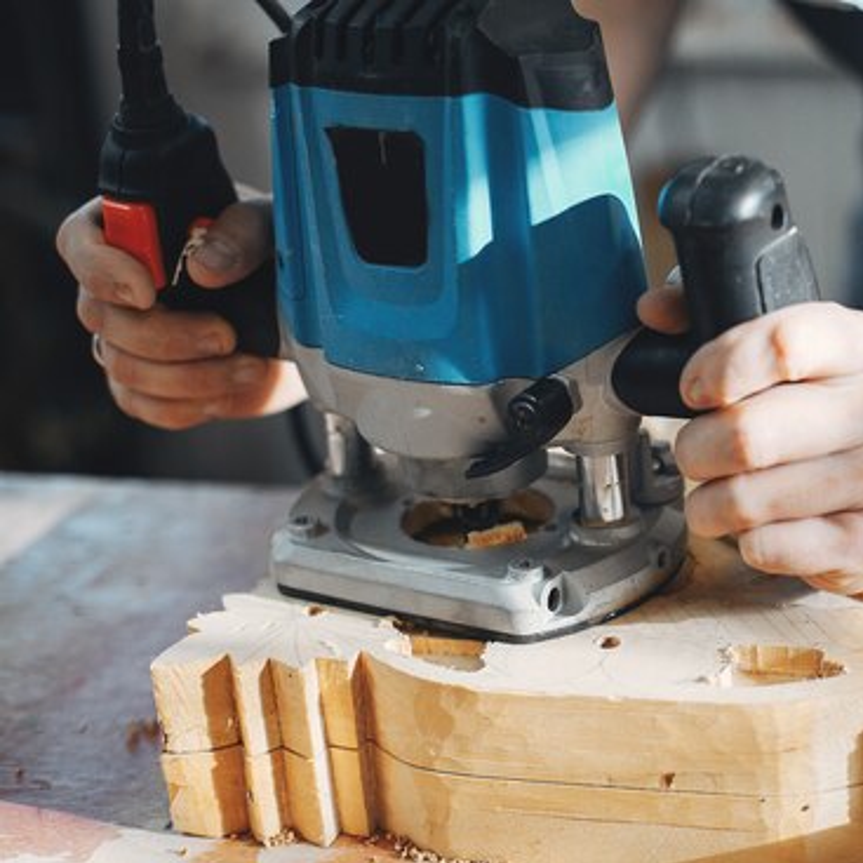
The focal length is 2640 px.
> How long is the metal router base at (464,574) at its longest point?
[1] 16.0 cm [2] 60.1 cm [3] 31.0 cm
[1]
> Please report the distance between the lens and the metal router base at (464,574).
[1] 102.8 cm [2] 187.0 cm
[1]
